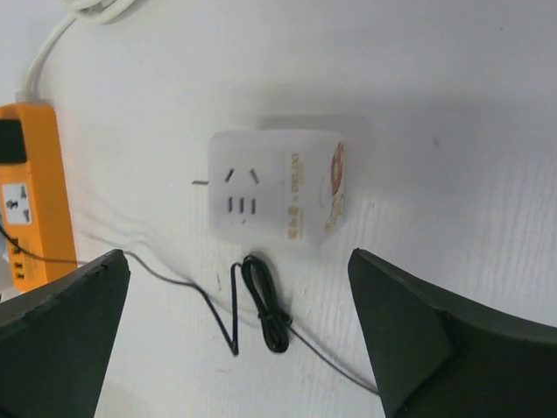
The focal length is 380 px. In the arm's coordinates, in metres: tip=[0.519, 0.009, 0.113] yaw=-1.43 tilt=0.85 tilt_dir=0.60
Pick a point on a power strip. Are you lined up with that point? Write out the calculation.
Power strip: pixel (34, 208)
Where the gripper would land if lowered straight down: (272, 240)
Offset right in the image ≈ -0.219 m
Offset up in the image ≈ 0.001 m
Image right, in the arm's axes = (cos(yaw), sin(yaw)) = (cos(-1.43), sin(-1.43)) = (0.140, -0.990)
Image up, in the arm's axes = (-sin(yaw), cos(yaw)) = (0.990, 0.140)
Move = offset right * image right + offset up * image up = -0.219 * (0.140, -0.990) + 0.001 * (0.990, 0.140) = (-0.030, 0.217) m
Target = tip + move = (0.519, 0.009) + (-0.030, 0.217) = (0.489, 0.226) m
Length of the move = sqrt((-0.030)^2 + 0.217^2) = 0.219 m
Lined up (within 0.02 m)? 0.219 >= 0.02, so no
